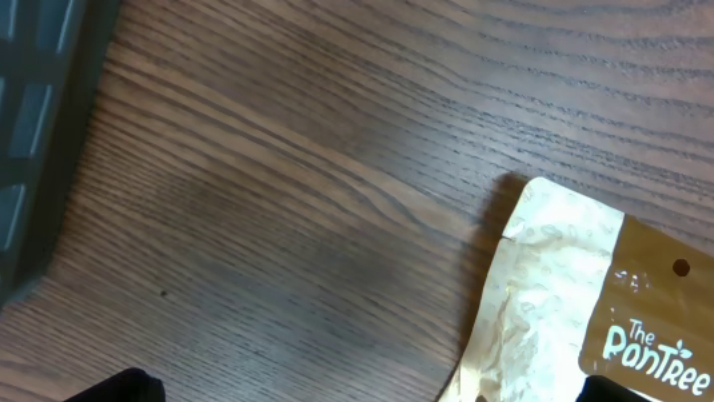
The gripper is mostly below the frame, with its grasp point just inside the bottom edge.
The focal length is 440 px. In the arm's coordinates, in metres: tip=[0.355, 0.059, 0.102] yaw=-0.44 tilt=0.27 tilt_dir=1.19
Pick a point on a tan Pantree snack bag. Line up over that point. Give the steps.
Tan Pantree snack bag: at (603, 333)
Where the gripper would land: (366, 269)
Gap right in the picture ~ 0.095 m
Gap up in the picture ~ -0.015 m
Picture right, in the arm's axes = (cos(yaw), sin(yaw)) = (cos(-0.44), sin(-0.44)) = (0.905, -0.426)
Picture up, in the arm's axes = (-sin(yaw), cos(yaw)) = (0.426, 0.905)
Move = gap right * picture right + gap up * picture up = 0.095 * (0.905, -0.426) + (-0.015) * (0.426, 0.905) = (0.080, -0.054) m
Target = tip + move = (0.355, 0.059) + (0.080, -0.054) = (0.435, 0.005) m
Length of the move = sqrt(0.080**2 + (-0.054)**2) = 0.097 m
Lined up before the move (within 0.02 m)? 0.097 >= 0.02, so no
